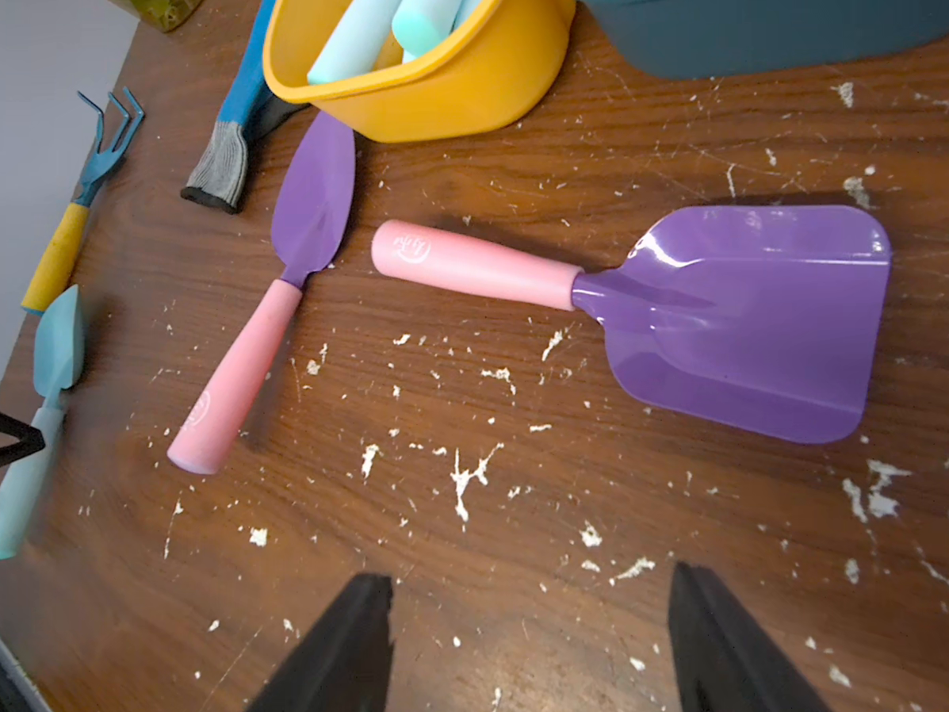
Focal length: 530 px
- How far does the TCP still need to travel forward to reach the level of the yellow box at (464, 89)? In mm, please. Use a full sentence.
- Counting only the direction the gripper points, the yellow box at (464, 89) is ahead of the jaw tips by 187 millimetres.
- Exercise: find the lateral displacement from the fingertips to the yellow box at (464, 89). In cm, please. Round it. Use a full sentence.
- The off-center distance of the yellow box at (464, 89) from the gripper centerline is 2 centimetres to the left.
